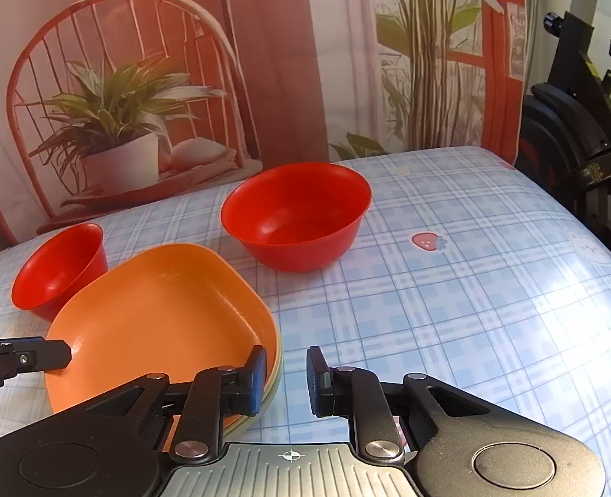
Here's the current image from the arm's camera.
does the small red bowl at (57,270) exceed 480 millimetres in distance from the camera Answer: no
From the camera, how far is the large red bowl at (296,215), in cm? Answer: 30.4 centimetres
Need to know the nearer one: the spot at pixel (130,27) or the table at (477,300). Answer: the table at (477,300)
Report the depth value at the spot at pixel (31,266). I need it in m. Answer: 0.254 metres
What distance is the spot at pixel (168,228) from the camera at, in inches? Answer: 13.5 inches
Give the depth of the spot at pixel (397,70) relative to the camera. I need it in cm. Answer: 43.8 centimetres
